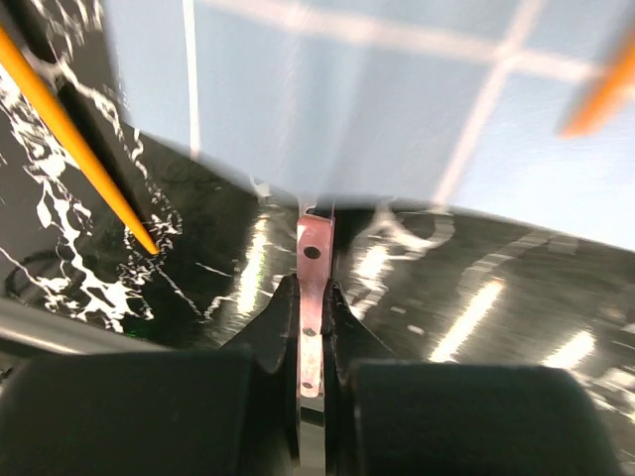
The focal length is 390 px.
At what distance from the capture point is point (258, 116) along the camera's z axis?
122 mm

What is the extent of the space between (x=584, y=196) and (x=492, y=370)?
0.363 ft

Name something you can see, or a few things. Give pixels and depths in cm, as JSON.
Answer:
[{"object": "glossy black dinner table", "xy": [496, 297], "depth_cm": 15.4}, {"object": "blue placemat", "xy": [397, 119], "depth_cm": 11.4}, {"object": "flat pinkish utensil handle", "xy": [314, 243], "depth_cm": 12.9}]

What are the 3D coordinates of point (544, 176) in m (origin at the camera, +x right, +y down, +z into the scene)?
(0.068, -0.020, 0.116)

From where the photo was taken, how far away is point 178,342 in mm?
225

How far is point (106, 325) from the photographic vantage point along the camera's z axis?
0.749ft

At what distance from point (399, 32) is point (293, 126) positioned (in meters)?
0.041

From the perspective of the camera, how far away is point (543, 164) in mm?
114

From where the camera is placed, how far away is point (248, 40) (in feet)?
0.351

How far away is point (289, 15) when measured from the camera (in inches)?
3.99

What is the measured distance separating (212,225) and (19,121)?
0.263 feet

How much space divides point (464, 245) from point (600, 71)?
2.55 inches

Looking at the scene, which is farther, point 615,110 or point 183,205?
point 183,205

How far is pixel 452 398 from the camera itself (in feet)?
0.109

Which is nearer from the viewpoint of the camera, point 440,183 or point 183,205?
point 440,183

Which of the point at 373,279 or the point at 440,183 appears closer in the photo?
the point at 440,183

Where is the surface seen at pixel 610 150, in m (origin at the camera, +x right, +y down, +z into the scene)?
(0.082, -0.026, 0.108)

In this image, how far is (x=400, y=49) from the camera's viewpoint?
4.00 inches
